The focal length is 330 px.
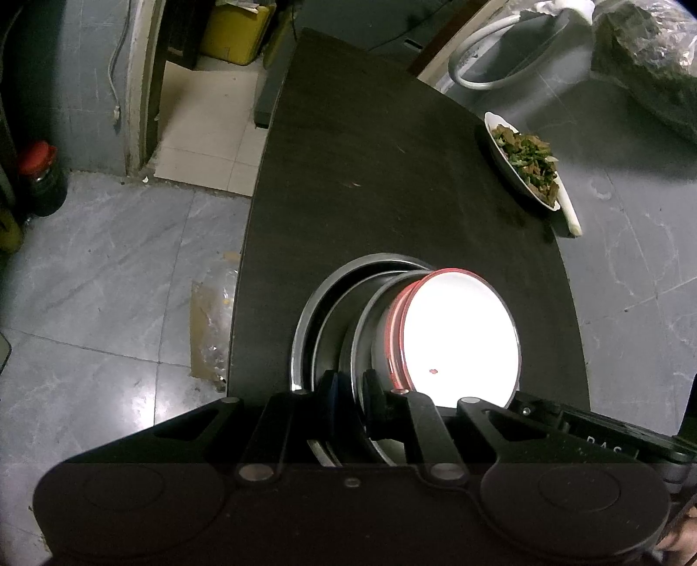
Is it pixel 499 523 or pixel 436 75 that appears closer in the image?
pixel 499 523

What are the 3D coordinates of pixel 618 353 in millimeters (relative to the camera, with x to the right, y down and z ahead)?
(388, 79, 354)

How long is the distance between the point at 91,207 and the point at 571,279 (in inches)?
50.18

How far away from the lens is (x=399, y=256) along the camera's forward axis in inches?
8.80

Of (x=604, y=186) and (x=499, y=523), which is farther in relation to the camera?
(x=604, y=186)

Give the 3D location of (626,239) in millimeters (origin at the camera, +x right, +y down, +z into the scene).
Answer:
(419, -92, 362)

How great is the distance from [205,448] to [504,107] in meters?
0.825

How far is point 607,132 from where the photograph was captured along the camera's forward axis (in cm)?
38.1

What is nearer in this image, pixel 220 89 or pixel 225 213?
pixel 225 213

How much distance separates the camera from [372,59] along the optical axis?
395mm

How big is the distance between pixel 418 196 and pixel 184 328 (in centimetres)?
77.2

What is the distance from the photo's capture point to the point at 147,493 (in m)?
0.044

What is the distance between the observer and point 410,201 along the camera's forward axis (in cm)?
29.9

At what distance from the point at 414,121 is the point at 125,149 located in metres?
0.915

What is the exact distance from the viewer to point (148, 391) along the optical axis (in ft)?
2.357

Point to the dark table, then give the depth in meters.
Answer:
(370,174), 0.284 meters

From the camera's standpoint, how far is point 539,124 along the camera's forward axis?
52.1 cm

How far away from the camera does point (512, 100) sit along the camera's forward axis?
584mm
